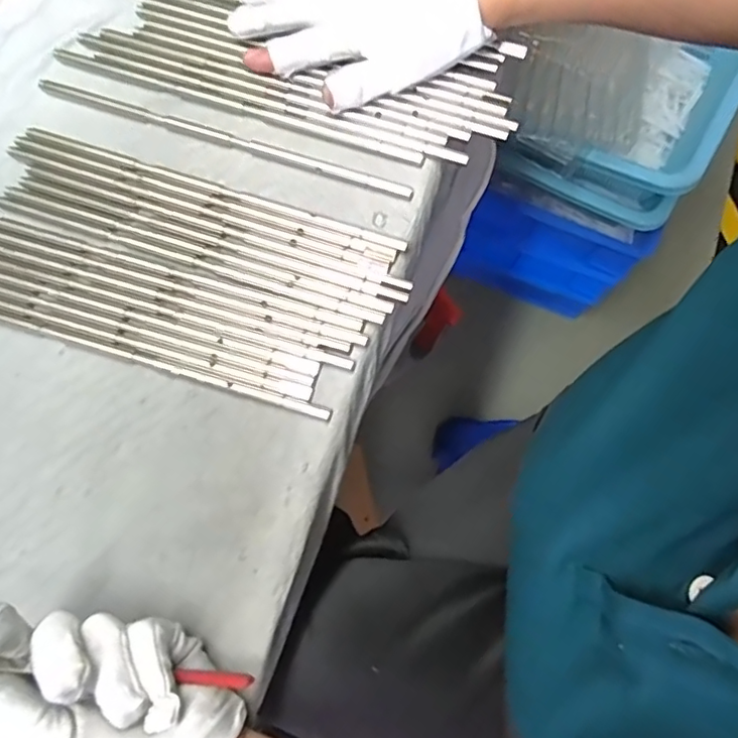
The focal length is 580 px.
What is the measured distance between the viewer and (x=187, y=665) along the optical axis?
0.949 feet

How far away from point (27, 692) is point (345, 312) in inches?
9.44

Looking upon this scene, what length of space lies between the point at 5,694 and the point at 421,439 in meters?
0.860

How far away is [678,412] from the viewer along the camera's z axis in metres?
0.216

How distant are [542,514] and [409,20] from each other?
0.967ft

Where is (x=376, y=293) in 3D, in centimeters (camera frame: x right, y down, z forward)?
(0.5, -4.5, 34.7)

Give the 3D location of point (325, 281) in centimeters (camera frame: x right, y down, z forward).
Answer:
(-2.6, -5.3, 35.0)

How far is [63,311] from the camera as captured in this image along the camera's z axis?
35.1cm

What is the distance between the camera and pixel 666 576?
20.2 centimetres

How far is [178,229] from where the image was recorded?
0.360 meters

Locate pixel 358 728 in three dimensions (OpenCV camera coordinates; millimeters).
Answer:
(-7, 227, 366)

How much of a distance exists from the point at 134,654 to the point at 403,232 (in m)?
0.270

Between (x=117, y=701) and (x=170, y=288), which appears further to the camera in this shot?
(x=170, y=288)

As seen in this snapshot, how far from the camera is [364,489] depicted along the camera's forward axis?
98.3 centimetres

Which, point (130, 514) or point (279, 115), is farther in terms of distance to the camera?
point (279, 115)

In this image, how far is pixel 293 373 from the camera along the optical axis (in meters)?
0.340

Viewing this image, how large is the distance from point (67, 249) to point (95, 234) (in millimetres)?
19

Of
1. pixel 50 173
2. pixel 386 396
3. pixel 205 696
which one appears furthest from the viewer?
pixel 386 396

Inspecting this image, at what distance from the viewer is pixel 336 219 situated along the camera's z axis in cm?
35.9

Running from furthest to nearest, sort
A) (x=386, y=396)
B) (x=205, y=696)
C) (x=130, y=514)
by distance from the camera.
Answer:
1. (x=386, y=396)
2. (x=130, y=514)
3. (x=205, y=696)

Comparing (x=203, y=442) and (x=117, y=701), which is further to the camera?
(x=203, y=442)

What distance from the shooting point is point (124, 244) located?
14.16 inches

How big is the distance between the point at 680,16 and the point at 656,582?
1.001ft
